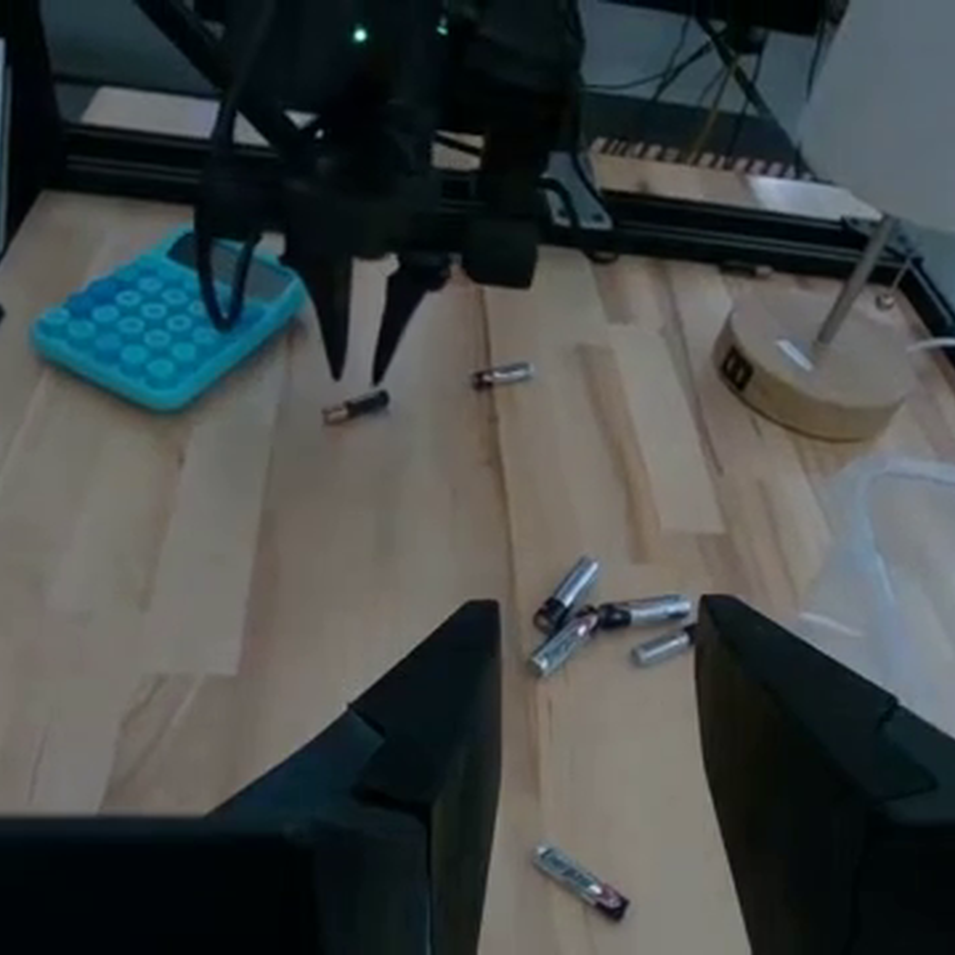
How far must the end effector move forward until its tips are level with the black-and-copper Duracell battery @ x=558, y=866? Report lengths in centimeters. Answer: Roughly 18.9 cm
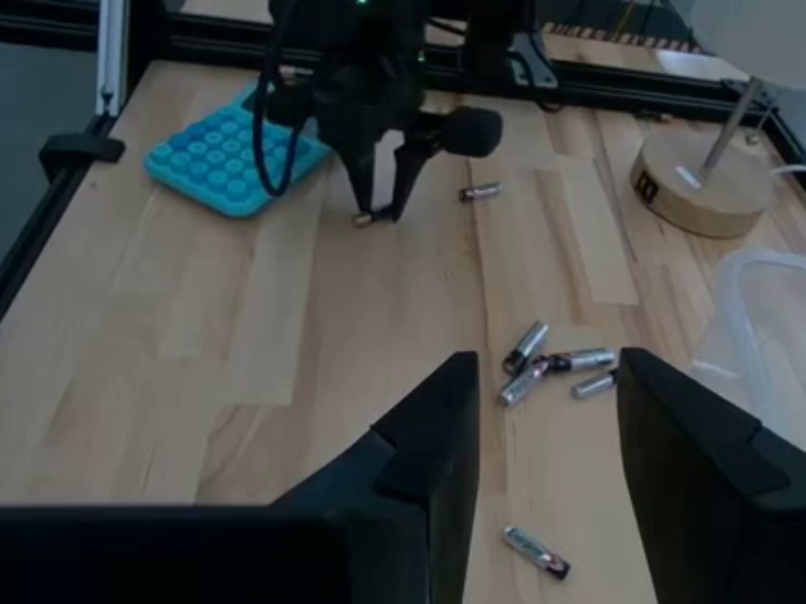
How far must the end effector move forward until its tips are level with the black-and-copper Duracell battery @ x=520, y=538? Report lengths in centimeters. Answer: Roughly 19.0 cm
